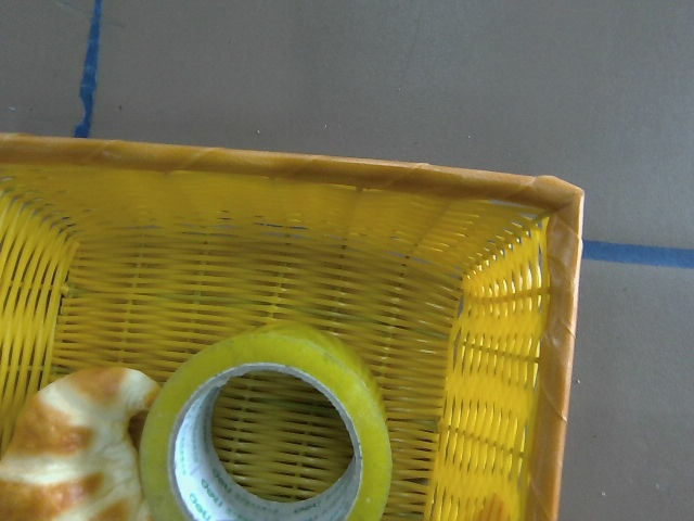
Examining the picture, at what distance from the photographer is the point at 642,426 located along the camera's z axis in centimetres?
26.0

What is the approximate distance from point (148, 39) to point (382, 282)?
0.651 ft

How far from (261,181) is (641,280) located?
0.668 ft

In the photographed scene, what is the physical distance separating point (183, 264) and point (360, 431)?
13.3cm

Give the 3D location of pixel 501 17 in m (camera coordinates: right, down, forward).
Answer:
(0.086, -0.136, 0.282)

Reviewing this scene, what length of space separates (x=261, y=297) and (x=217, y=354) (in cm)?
5.7

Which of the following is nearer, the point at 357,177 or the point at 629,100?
the point at 357,177

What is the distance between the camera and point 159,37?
0.966 ft

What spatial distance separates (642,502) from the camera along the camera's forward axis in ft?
0.842

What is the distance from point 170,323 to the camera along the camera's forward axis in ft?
0.888

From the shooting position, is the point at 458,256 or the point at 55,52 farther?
the point at 55,52

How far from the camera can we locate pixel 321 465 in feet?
0.851

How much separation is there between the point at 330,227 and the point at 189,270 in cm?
8.2

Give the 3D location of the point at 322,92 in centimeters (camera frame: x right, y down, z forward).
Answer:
(-1.5, -9.4, 28.5)

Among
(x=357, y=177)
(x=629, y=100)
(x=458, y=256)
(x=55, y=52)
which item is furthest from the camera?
(x=55, y=52)

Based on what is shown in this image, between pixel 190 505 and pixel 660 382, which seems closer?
pixel 190 505

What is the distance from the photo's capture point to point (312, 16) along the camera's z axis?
11.39 inches

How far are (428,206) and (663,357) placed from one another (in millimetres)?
154

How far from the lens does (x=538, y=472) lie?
0.658 feet

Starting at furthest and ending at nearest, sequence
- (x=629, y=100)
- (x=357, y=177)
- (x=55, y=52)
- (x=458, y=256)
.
(x=55, y=52) > (x=629, y=100) > (x=458, y=256) > (x=357, y=177)

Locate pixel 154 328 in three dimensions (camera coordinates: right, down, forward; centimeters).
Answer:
(-10.5, 3.8, 27.2)

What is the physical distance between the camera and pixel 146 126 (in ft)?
0.953

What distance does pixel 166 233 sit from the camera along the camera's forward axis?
0.897 ft
